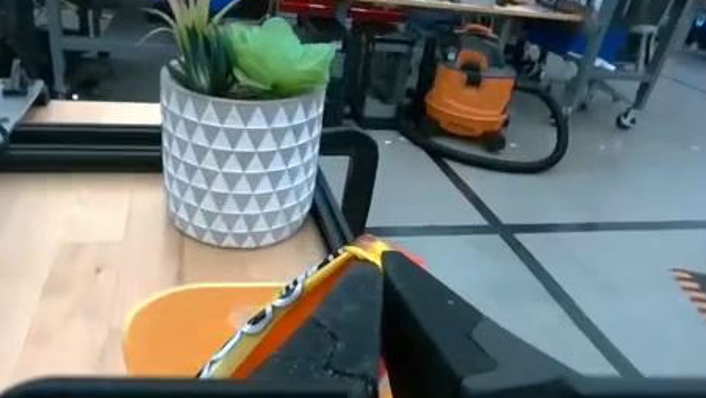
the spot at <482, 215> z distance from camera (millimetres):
2234
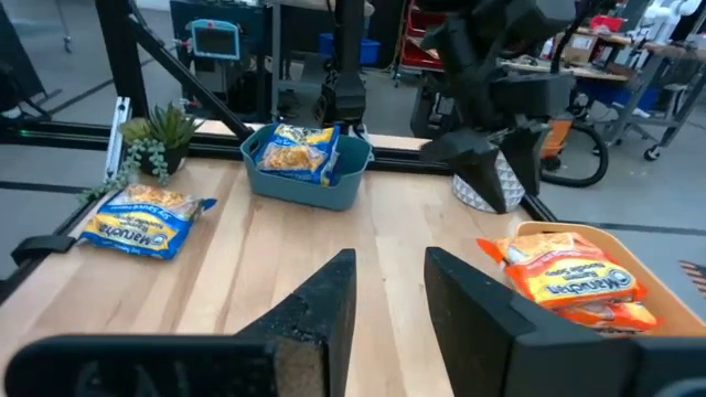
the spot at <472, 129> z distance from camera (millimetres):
371
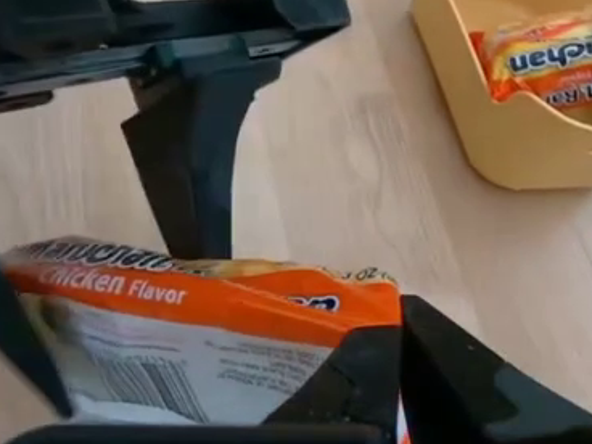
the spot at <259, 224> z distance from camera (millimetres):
267
